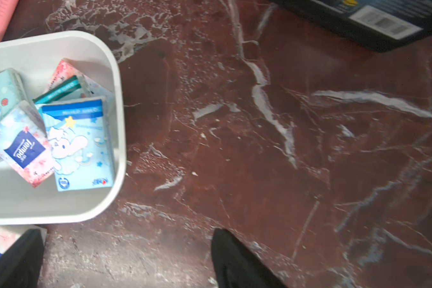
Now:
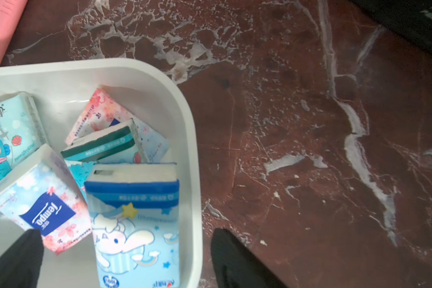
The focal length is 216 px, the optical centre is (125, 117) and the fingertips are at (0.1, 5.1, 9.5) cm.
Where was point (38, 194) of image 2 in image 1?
[17, 132]
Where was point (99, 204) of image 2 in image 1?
[50, 119]
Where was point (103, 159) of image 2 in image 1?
[59, 100]
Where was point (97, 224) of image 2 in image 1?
[50, 135]
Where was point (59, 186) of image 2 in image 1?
[32, 127]
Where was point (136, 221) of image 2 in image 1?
[75, 129]
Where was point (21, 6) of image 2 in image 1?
[11, 9]
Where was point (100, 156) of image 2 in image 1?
[57, 98]
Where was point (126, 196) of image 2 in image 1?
[67, 111]
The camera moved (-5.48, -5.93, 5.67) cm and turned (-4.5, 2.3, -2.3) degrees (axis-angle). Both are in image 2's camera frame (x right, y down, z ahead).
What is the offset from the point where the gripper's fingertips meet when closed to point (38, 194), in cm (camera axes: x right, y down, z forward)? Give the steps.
Match in image 1: (17, 132)
Lens distortion: small
Corrected for the turn = (17, 132) rotated by (4.5, -2.3, 2.3) degrees = (6, 111)
Disparity in y = 111 − 194 = -83 px
Pixels from centre = 111 − 117 = -6 px
Depth = (focal length × move down − pixels from centre × move ahead) / disparity = (216 × (-5.93) − (-6) × 5.67) / (-83) = (-1280.88 − (-34.02)) / (-83) = -1246.86 / (-83) = 15.0 cm
Right of the camera ≈ -6.1 cm
Down from the camera ≈ 5.1 cm
From the fingertips = (right, down, depth) − fingertips = (-6.1, 5.1, 15.0) − (0.1, 5.1, 9.5) = (-6.2, 0.0, 5.5) cm
Is that point where the fingertips would close? no
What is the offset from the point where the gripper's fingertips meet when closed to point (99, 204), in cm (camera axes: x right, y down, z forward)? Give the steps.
Match in image 1: (50, 119)
Lens distortion: small
Corrected for the turn = (50, 119) rotated by (4.5, -2.3, 2.3) degrees = (40, 99)
Disparity in y = 99 − 204 = -105 px
Pixels from centre = 99 − 117 = -18 px
Depth = (focal length × move down − pixels from centre × move ahead) / disparity = (216 × (-5.93) − (-18) × 5.67) / (-105) = (-1280.88 − (-102.06)) / (-105) = -1178.82 / (-105) = 11.2 cm
Right of the camera ≈ -1.4 cm
Down from the camera ≈ 4.2 cm
From the fingertips = (right, down, depth) − fingertips = (-1.4, 4.2, 11.2) − (0.1, 5.1, 9.5) = (-1.5, -0.9, 1.7) cm
Is that point where the fingertips would close? no
